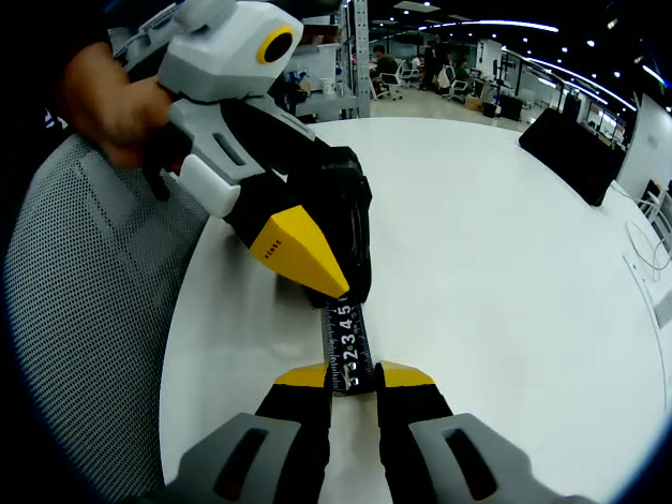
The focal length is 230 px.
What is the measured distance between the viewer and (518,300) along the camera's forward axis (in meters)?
0.133

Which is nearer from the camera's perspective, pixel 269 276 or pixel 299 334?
pixel 299 334

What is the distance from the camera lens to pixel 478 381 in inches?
4.06

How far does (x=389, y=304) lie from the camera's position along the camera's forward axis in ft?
0.488

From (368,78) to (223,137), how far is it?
2.993 ft

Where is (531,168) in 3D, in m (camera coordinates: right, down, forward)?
(0.339, -0.150, 0.270)

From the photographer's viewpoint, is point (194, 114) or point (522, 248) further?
point (522, 248)

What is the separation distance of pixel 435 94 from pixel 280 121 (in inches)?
203.55

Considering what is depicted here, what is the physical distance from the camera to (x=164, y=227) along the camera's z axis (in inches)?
7.46

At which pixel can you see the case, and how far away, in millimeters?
(345, 224), 116 millimeters

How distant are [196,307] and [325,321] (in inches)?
4.47

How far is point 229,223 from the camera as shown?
10.3cm

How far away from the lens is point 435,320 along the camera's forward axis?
0.446ft

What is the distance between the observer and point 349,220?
115 millimetres

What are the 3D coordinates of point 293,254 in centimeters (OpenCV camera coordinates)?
(-2.0, 0.1, 10.3)

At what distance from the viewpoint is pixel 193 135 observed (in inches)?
3.33

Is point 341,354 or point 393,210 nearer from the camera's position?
point 341,354

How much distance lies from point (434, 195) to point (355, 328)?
171mm
